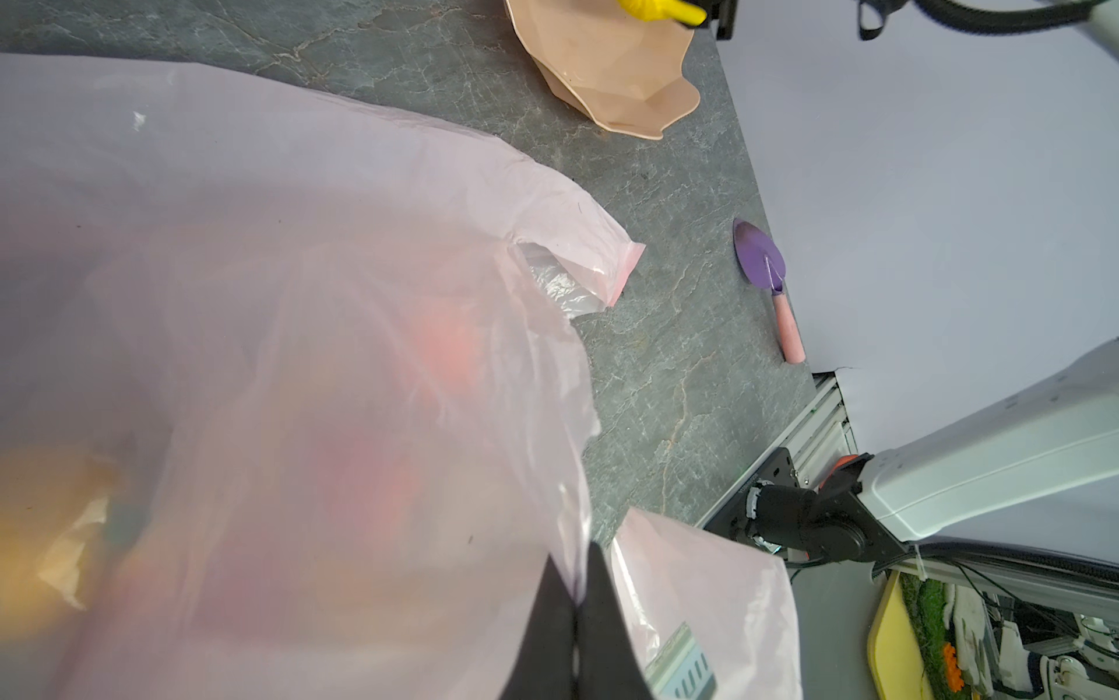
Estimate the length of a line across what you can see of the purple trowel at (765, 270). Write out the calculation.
Actual size ≈ 20.1 cm
Edges: (741, 220), (804, 352)
Size in pixels = √((804 - 741)² + (352 - 220)²) = 146 px
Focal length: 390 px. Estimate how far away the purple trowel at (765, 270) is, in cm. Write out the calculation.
Distance = focal length · actual size / size in pixels = 390 · 20.1 / 146 = 53.7 cm
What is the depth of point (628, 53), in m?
0.421
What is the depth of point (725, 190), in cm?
55.3
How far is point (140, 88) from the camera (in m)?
0.206
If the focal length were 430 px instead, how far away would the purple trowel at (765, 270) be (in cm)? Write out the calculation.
Distance = focal length · actual size / size in pixels = 430 · 20.1 / 146 = 59.2 cm
